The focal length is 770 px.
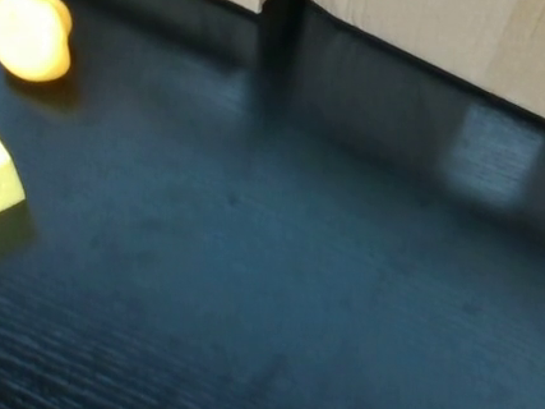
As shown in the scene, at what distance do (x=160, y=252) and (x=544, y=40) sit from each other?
24.7 centimetres

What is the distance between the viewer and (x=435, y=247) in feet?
1.326

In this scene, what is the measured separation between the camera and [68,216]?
387mm

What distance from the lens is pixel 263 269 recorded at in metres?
0.385

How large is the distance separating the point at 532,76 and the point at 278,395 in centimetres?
24.9

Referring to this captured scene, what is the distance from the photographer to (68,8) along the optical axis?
0.465 m

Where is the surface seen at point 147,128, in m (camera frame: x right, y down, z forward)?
(-0.067, -0.041, 0.422)

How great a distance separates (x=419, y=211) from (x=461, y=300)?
55mm

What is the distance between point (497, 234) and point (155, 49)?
22.0cm

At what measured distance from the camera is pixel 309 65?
0.465 metres

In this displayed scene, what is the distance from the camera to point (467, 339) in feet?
1.249

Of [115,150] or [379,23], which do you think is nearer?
[115,150]

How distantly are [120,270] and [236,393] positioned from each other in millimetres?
82

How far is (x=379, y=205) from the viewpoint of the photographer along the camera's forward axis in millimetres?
414

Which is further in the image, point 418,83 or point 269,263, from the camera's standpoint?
point 418,83

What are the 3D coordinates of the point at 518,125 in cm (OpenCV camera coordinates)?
(14.7, -4.7, 45.7)

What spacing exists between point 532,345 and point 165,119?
0.745ft

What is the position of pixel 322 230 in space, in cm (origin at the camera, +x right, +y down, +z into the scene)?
(2.6, 1.4, 40.2)

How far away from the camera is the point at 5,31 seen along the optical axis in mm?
417

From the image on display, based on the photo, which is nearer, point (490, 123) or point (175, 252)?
point (175, 252)

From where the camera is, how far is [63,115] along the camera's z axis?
42.0 cm
